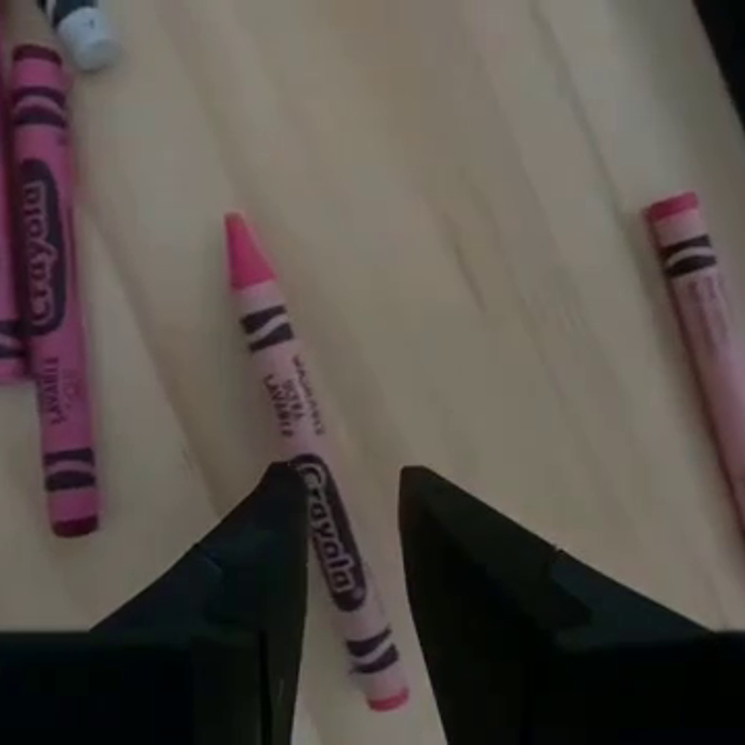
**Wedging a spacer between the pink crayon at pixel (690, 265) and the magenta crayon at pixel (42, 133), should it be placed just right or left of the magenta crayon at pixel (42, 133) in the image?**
right

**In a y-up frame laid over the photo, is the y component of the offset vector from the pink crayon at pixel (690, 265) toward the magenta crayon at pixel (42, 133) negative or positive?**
positive

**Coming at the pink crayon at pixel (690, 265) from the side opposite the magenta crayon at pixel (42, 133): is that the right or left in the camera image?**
right

